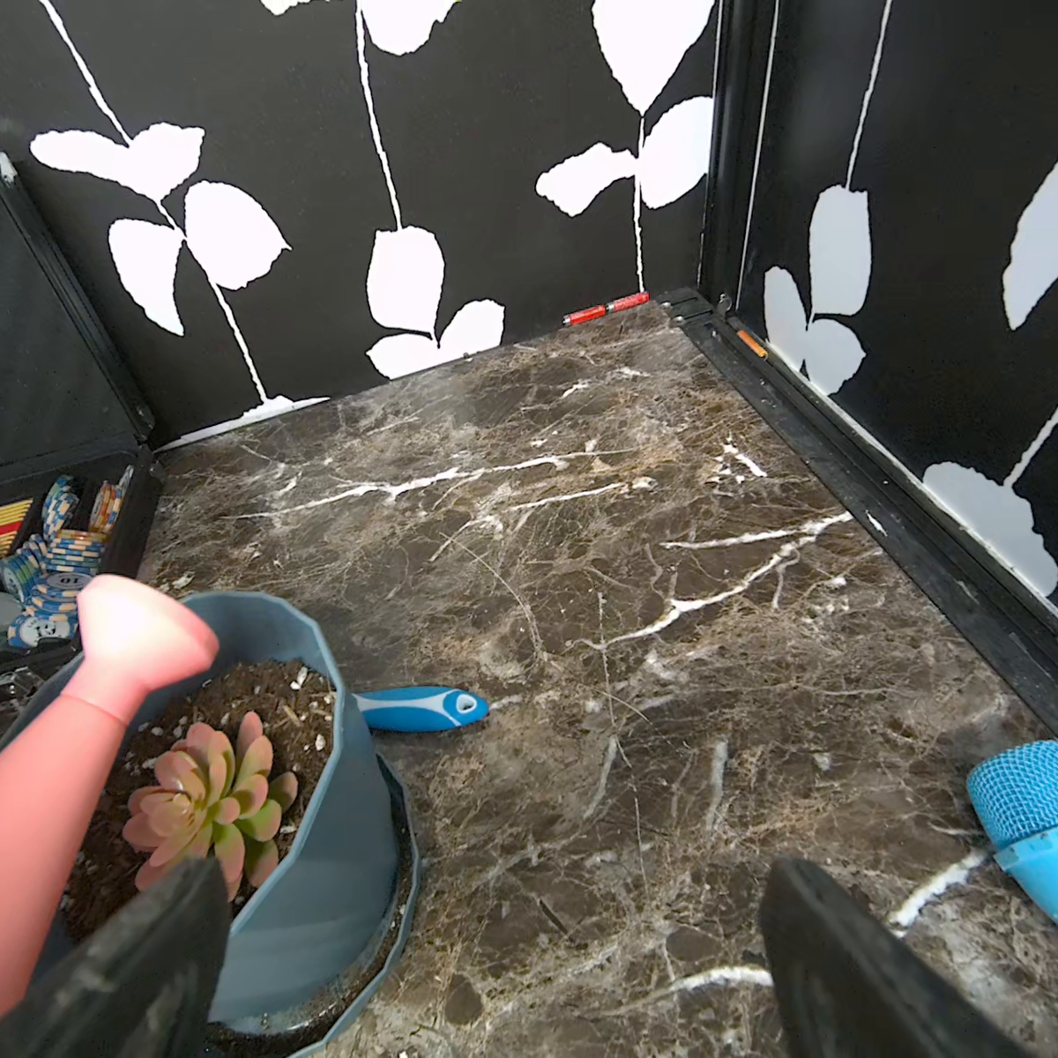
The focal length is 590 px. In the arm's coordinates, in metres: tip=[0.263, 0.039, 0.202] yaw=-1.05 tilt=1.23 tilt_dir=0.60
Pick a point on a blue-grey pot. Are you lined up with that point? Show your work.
Blue-grey pot: pixel (320, 909)
Spot straight below the gripper: (590, 1040)
Gap right in the image ≈ -0.079 m
Gap up in the image ≈ 0.025 m
Image right, in the arm's axes = (cos(yaw), sin(yaw)) = (cos(-1.05), sin(-1.05)) = (0.498, -0.867)
Image up, in the arm's axes = (-sin(yaw), cos(yaw)) = (0.867, 0.498)
Move = gap right · image right + gap up · image up = -0.079 · (0.498, -0.867) + 0.025 · (0.867, 0.498) = (-0.018, 0.081) m
Target = tip + move = (0.263, 0.039) + (-0.018, 0.081) = (0.245, 0.120) m
Distance to move = √((-0.018)² + 0.081²) = 0.083 m
Lined up (within 0.02 m)? 0.083 ≥ 0.02, so no
